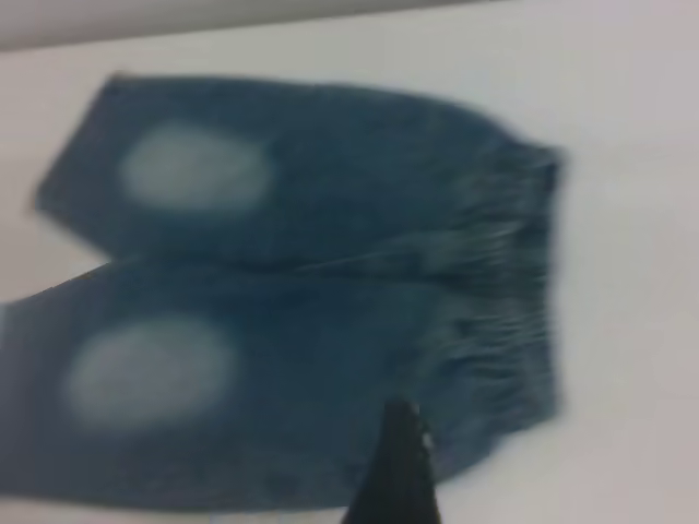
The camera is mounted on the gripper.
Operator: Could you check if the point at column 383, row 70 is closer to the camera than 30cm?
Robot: no
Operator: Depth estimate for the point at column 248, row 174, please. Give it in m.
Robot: 0.634
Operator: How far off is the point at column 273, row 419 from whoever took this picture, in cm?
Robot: 51.5
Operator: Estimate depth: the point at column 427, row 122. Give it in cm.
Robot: 60.2
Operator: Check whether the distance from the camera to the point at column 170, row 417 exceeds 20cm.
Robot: yes
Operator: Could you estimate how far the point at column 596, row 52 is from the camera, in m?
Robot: 0.585
